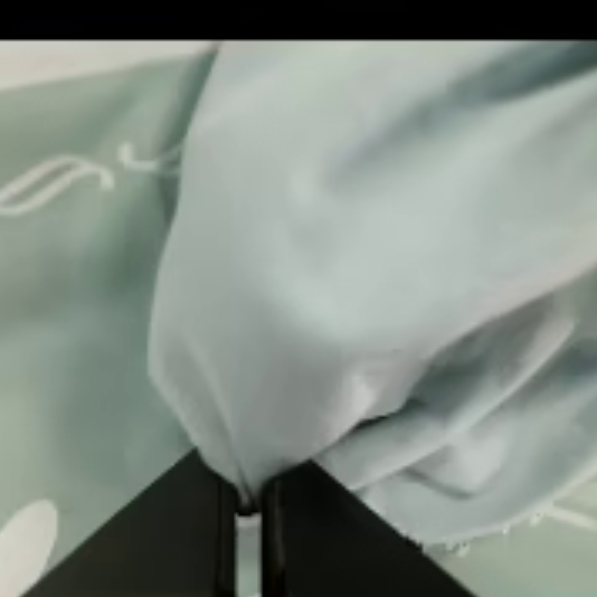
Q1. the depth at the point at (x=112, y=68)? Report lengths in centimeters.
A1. approx. 16.0 cm

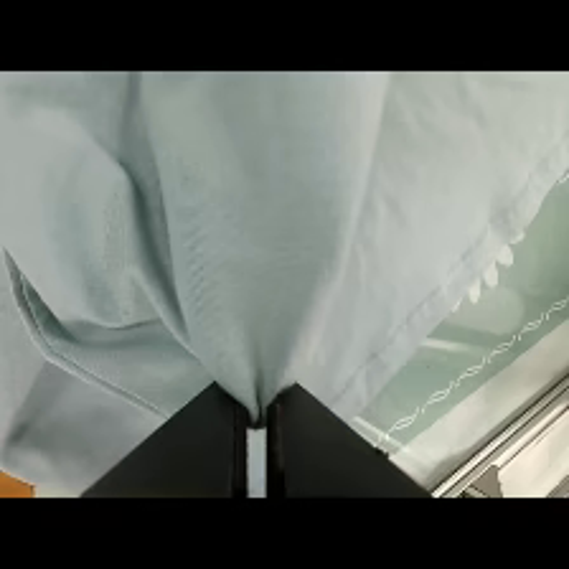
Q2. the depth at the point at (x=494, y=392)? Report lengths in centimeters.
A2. approx. 45.0 cm

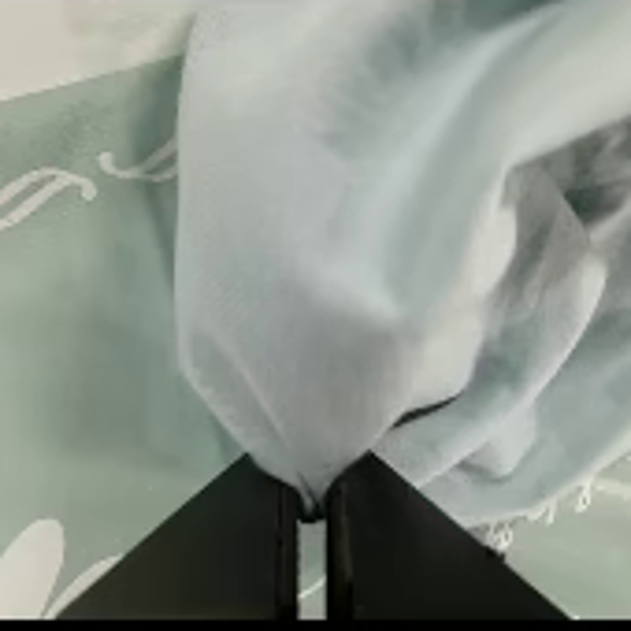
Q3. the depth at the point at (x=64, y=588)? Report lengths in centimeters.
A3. approx. 19.2 cm

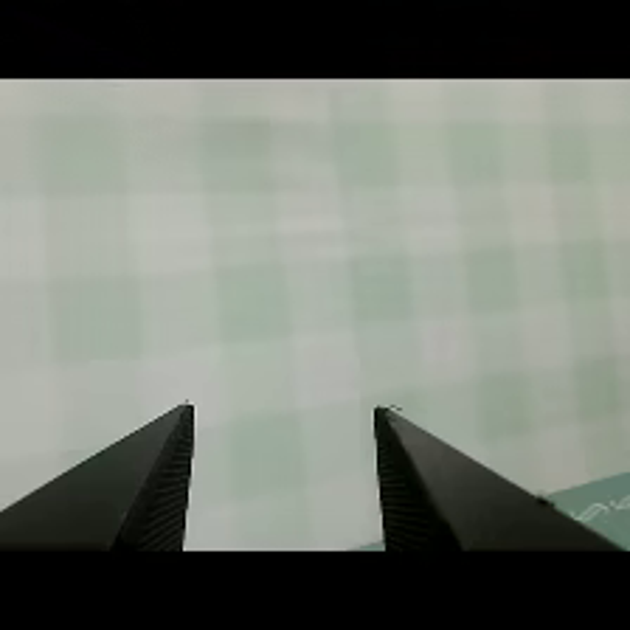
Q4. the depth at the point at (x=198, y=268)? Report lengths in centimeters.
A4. approx. 33.6 cm

